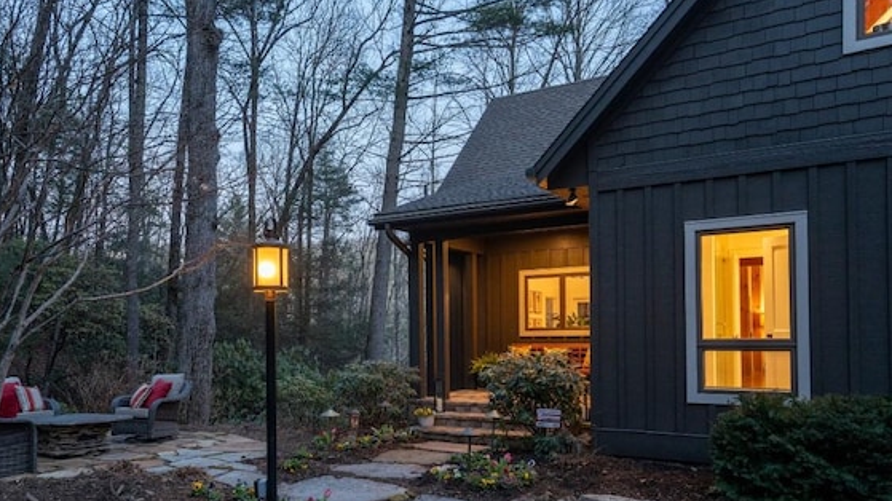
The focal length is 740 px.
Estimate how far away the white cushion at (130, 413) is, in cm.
844.1
